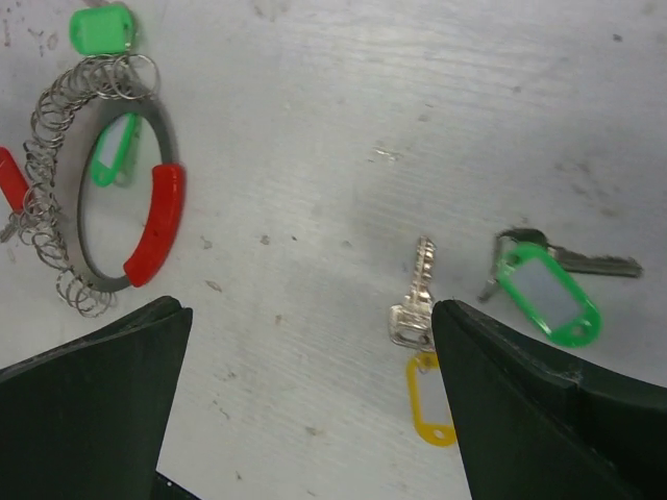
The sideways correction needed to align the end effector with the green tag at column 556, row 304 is 9.7 cm to the right.
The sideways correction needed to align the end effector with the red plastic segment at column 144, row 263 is 9.6 cm to the left.
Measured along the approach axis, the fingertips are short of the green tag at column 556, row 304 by 1.5 cm.
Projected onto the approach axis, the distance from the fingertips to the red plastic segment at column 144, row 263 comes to 7.9 cm.
